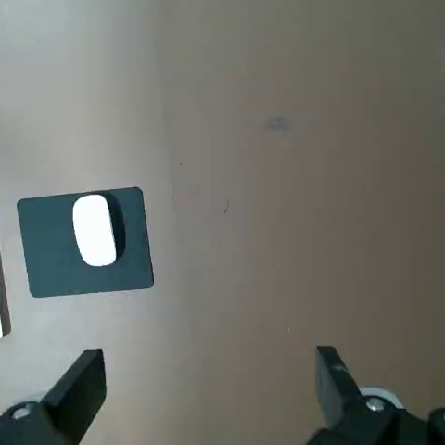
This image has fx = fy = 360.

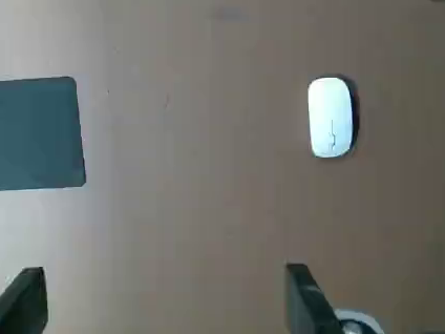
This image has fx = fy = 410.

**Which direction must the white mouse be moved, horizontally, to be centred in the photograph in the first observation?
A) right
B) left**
A) right

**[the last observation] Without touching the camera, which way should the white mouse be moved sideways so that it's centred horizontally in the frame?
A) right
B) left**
B) left

